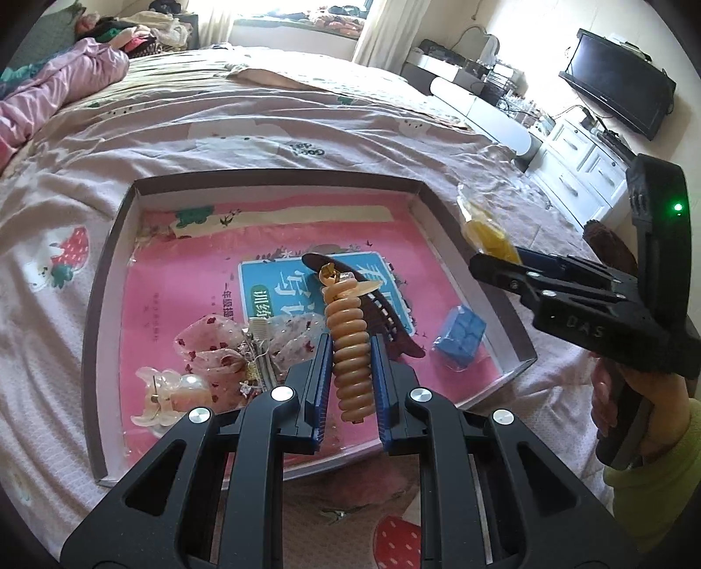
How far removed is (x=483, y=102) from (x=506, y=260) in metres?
1.832

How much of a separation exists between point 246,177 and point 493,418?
0.790ft

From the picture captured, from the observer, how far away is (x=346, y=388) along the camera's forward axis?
10.7cm

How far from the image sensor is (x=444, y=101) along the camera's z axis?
65.57 inches

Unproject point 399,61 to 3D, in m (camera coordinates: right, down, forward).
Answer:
(0.487, -2.139, 1.981)

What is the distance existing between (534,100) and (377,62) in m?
1.450

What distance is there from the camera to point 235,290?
0.579 ft

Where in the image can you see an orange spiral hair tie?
(351, 350)

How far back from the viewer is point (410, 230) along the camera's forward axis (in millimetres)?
283

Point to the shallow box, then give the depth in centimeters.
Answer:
(272, 177), 22.6 centimeters

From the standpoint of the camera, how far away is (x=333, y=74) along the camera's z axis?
2.531 feet

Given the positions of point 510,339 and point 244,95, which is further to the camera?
point 244,95

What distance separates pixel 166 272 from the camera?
0.167m

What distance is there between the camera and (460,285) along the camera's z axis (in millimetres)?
250

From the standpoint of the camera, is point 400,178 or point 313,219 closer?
point 313,219

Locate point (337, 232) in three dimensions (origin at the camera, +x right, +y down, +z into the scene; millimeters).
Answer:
(-11, -43, 246)

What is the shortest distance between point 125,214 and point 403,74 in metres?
2.881

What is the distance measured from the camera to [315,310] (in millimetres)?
185

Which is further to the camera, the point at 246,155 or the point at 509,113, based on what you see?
the point at 509,113
